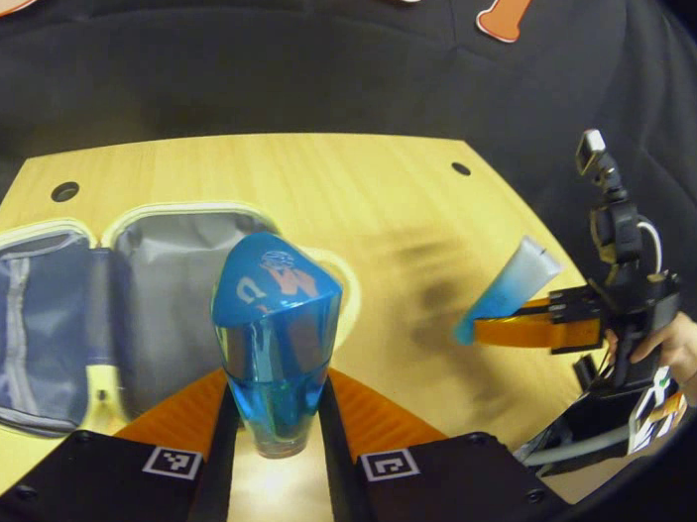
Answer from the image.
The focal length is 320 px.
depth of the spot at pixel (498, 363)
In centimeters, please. approx. 41.4cm
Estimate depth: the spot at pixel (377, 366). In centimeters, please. approx. 36.6cm
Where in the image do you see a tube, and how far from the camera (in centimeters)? (505, 285), 25.9cm
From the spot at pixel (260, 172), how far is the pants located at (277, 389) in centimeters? No pants in view, so I can't say.
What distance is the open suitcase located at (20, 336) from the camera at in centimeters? approx. 19.6cm
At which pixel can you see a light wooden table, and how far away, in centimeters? (403, 207), 57.9cm
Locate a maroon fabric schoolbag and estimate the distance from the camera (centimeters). I don't see a maroon fabric schoolbag.
